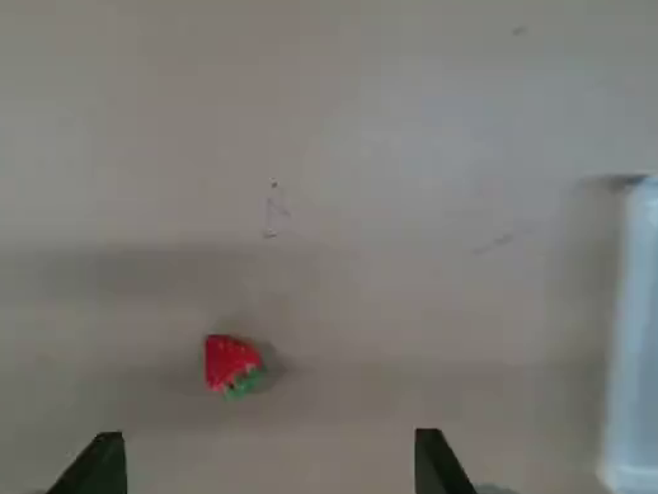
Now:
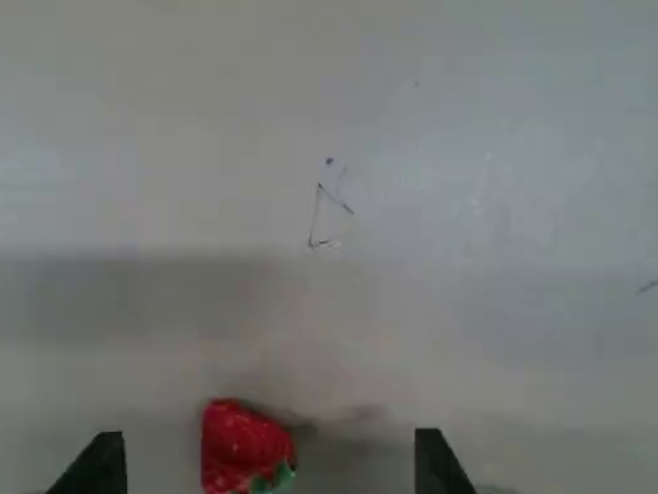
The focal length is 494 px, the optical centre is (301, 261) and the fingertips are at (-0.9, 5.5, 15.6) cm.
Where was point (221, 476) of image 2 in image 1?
[217, 375]
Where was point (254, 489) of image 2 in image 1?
[237, 382]
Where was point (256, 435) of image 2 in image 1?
[237, 349]
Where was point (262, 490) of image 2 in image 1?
[242, 383]
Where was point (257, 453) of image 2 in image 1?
[238, 361]
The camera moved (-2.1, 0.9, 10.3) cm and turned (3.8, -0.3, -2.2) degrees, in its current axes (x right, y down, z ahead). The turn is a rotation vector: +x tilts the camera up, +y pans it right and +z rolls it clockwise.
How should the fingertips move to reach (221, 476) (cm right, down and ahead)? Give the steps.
Same point in image 1: (217, 375)
Lens distortion: small
Corrected for the turn = (217, 375) rotated by (-3.8, 0.3, 2.2) degrees = (213, 407)
Parallax in y = 407 − 476 = -69 px
Pixels from centre = 407 − 261 = 146 px
Depth = (focal length × move down − pixels from centre × move ahead) / parallax = (494 × 0.9 − 146 × 10.3) / (-69) = (444.6 − 1503.8) / (-69) = -1059.2 / (-69) = 15.4 cm
Right of the camera = (x − centre x) × depth / focal length = (221 − 301) × 15.4 / 494 = -2.5 cm
Down from the camera = (y − centre y) × depth / focal length = (476 − 261) × 15.4 / 494 = 6.7 cm
Offset = (right, down, depth) − fingertips = (-2.5, 6.7, 15.4) − (-0.9, 5.5, 15.6) = (-1.6, 1.2, -0.2) cm
Would the fingertips close on that exact spot? maybe
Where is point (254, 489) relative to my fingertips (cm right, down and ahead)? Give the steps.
Same point in image 1: (237, 382)
Lens distortion: small
Corrected for the turn = (237, 382) rotated by (-3.8, 0.3, 2.2) degrees = (233, 415)
Parallax in y = 415 − 489 = -74 px
Pixels from centre = 415 − 261 = 154 px
Depth = (focal length × move down − pixels from centre × move ahead) / parallax = (494 × 0.9 − 154 × 10.3) / (-74) = (444.6 − 1586.2) / (-74) = -1141.6 / (-74) = 15.4 cm
Right of the camera = (x − centre x) × depth / focal length = (254 − 301) × 15.4 / 494 = -1.5 cm
Down from the camera = (y − centre y) × depth / focal length = (489 − 261) × 15.4 / 494 = 7.1 cm
Offset = (right, down, depth) − fingertips = (-1.5, 7.1, 15.4) − (-0.9, 5.5, 15.6) = (-0.6, 1.6, -0.2) cm
Would the fingertips close on that exact spot? maybe
